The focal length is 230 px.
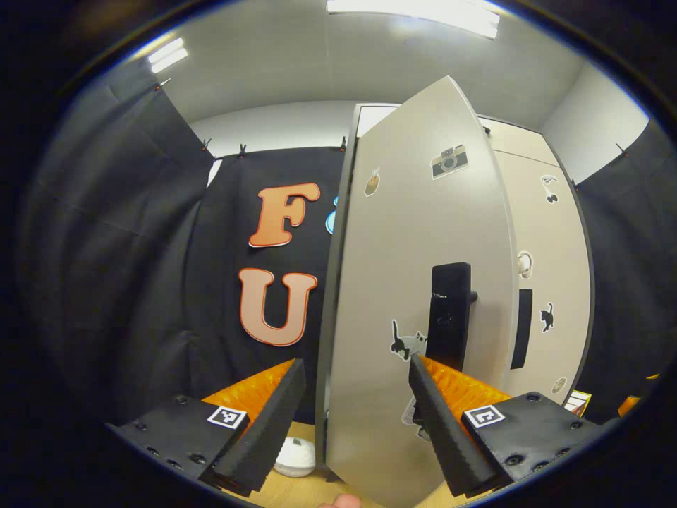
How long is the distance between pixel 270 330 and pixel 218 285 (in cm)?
30.9

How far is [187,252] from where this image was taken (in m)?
0.77

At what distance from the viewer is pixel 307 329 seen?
77.3 centimetres

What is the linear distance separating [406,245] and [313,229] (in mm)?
640

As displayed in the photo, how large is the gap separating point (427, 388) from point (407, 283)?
0.15 meters

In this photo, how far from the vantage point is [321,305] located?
78.7cm

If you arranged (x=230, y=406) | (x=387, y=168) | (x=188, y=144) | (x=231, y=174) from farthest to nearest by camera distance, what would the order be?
1. (x=231, y=174)
2. (x=188, y=144)
3. (x=387, y=168)
4. (x=230, y=406)

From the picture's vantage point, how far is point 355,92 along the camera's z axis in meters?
1.61

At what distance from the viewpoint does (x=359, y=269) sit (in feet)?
1.02

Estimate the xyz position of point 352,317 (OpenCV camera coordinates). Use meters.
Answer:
(0.019, 0.099, 0.297)

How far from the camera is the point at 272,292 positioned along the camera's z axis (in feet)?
2.67

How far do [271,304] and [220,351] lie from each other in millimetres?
356

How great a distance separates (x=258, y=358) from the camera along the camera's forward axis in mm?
775

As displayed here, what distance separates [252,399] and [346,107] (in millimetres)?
2118

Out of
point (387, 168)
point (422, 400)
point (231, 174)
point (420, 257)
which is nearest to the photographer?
point (422, 400)

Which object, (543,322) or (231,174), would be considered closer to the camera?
(543,322)

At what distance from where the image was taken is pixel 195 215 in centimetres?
83.1

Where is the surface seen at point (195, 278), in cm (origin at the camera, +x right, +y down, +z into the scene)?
(-58.0, 10.7, 77.6)

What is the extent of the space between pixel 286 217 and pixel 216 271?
390 mm

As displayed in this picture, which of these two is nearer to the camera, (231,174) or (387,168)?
(387,168)

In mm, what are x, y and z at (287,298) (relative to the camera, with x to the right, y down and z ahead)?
(-190, 186, 802)

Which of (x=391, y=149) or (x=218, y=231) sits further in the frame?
(x=218, y=231)

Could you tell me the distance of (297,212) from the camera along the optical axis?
887mm
